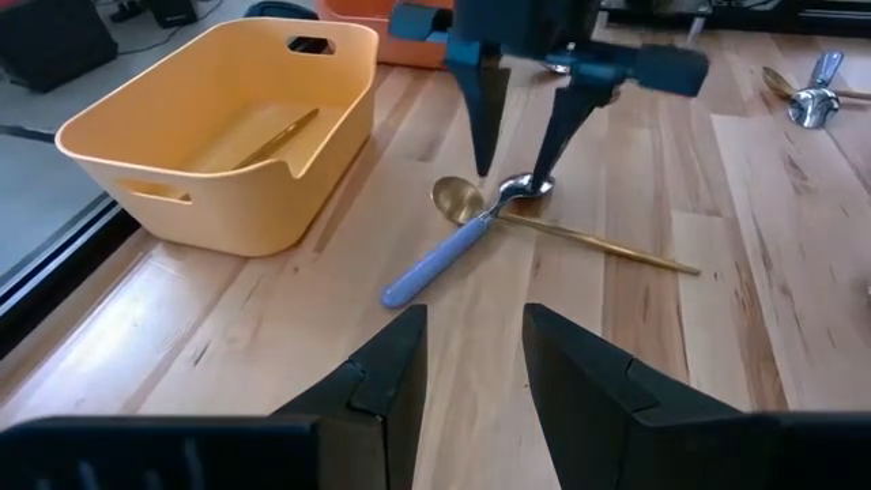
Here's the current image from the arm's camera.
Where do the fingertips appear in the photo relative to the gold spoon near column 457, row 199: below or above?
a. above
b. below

b

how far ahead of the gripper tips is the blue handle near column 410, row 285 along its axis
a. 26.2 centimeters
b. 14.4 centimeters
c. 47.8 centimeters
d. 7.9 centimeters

b

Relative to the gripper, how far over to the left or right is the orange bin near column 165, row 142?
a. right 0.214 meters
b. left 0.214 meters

b

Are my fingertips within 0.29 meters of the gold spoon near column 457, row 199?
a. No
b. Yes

b

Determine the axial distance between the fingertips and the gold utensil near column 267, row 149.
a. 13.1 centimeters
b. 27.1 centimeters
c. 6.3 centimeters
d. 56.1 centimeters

b

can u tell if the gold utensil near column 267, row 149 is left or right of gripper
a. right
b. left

b

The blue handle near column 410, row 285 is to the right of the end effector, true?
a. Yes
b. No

b

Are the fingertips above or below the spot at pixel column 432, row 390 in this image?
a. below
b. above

b

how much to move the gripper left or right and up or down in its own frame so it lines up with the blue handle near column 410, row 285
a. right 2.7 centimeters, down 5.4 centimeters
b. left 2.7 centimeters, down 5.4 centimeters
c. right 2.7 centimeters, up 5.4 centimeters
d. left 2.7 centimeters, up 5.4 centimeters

b

